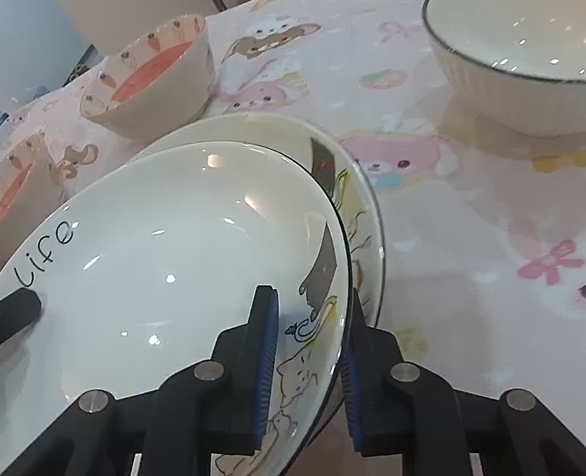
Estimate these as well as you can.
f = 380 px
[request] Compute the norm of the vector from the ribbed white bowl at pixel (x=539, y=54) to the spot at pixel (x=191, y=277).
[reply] Approx. 22.2 cm
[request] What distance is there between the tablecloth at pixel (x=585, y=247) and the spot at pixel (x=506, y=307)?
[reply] Approx. 4.6 cm
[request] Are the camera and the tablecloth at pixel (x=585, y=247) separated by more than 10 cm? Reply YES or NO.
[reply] YES
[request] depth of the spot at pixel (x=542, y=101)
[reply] Approx. 11.7 cm
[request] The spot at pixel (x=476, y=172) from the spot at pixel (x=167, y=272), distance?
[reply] Approx. 16.1 cm
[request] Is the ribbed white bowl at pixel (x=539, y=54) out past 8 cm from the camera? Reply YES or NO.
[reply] YES
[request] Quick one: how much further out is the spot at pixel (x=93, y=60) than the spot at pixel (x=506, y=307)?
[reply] Approx. 285.9 cm
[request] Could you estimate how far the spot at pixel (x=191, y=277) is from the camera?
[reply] Approx. 17.7 cm
